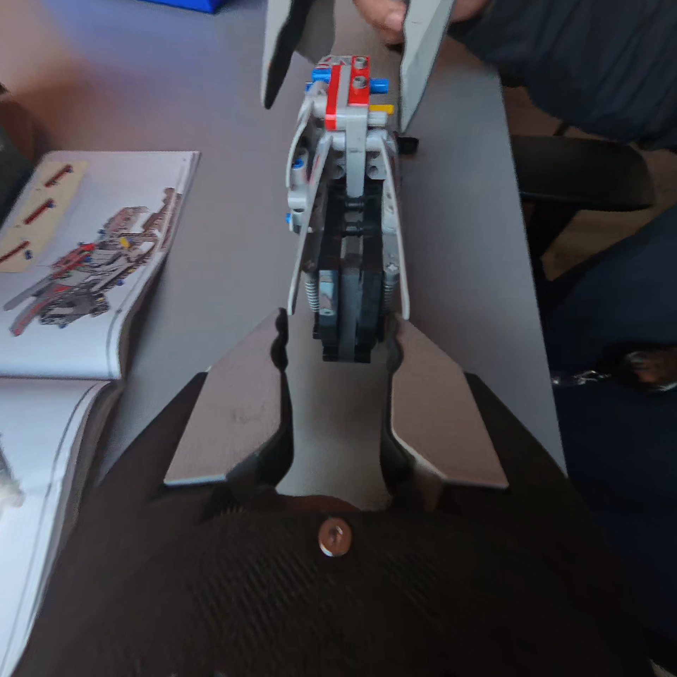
Of the two, the open instruction booklet at (91, 256) and the part-built lego model at (348, 219), which one is farther back?
[A] the part-built lego model [B] the open instruction booklet
[B] the open instruction booklet
Taking depth into account, what's the distance between the spot at pixel (640, 60) and the grey table at (227, 110)?
[A] 340 mm [B] 198 mm
[A] 340 mm
Does the grey table at (227, 110) sit beyond the 400 mm mark from the camera?
[A] Yes [B] No
[B] No
